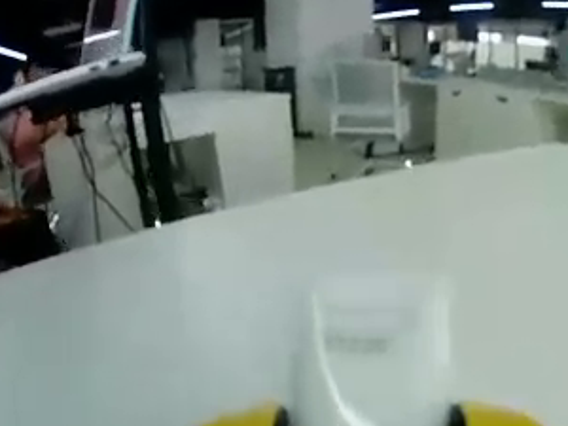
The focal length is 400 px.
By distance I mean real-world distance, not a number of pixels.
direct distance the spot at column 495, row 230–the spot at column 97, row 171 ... 1.66m
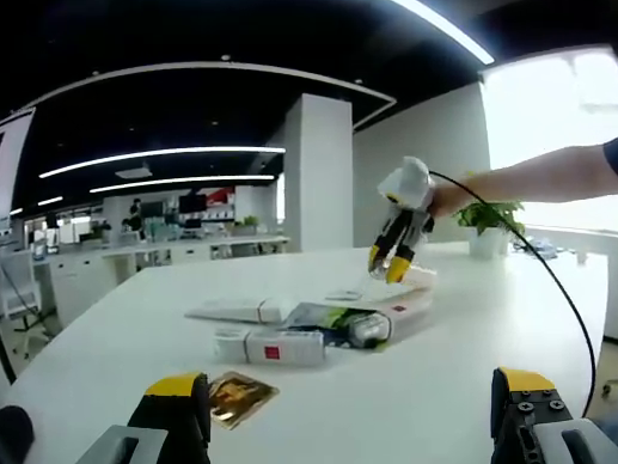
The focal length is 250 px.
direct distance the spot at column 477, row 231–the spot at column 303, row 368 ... 0.89m
